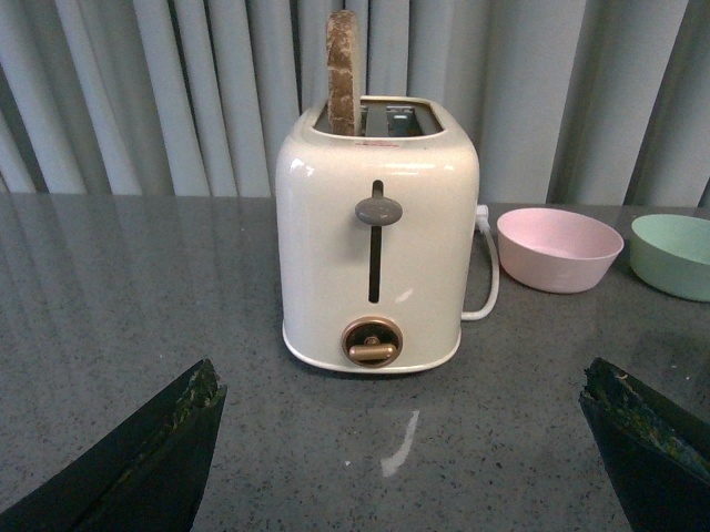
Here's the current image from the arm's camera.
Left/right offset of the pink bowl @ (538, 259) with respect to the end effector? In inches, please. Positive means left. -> -6.1
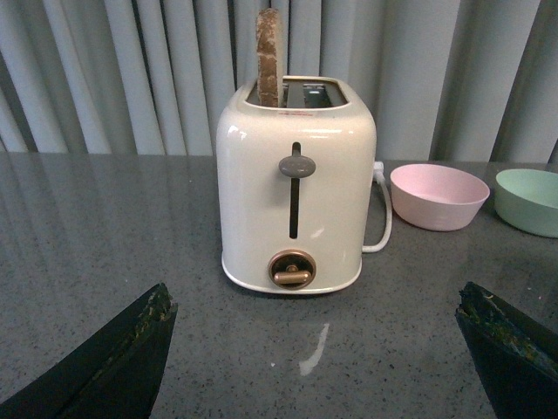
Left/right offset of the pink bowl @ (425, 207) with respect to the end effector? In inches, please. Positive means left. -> -6.2
